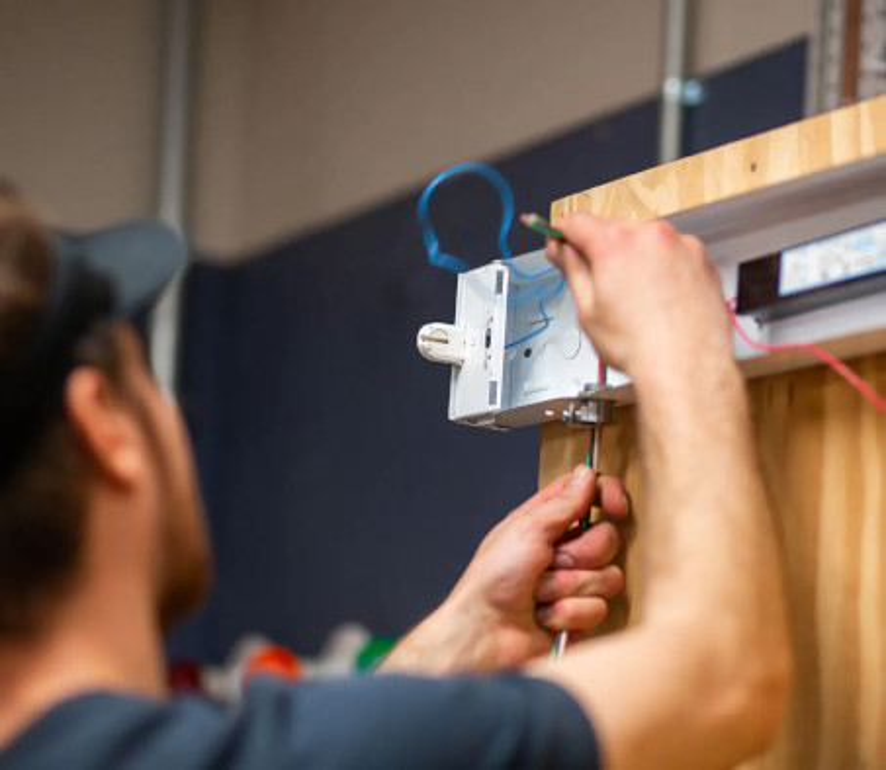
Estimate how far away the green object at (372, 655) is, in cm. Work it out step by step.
Endpoints: (386, 635), (358, 671)
Actual size ≈ 5.3 cm
Size in the image = √((386 - 358)² + (671 - 635)²) = 46 px
Focal length ≈ 2580 px
Distance = focal length × actual size / size in the image = 2580 × 5.3 / 46 = 297.3 cm
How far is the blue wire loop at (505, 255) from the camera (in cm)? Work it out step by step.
Endpoints: (441, 171), (533, 337)
Actual size ≈ 10.9 cm
Size in the image = √((533 - 441)² + (337 - 171)²) = 190 px
Distance = focal length × actual size / size in the image = 2580 × 10.9 / 190 = 148.0 cm
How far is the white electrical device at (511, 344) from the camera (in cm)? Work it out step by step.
Endpoints: (417, 332), (630, 399)
Actual size ≈ 12.9 cm
Size in the image = √((630 - 417)² + (399 - 332)²) = 223 px
Distance = focal length × actual size / size in the image = 2580 × 12.9 / 223 = 149.2 cm
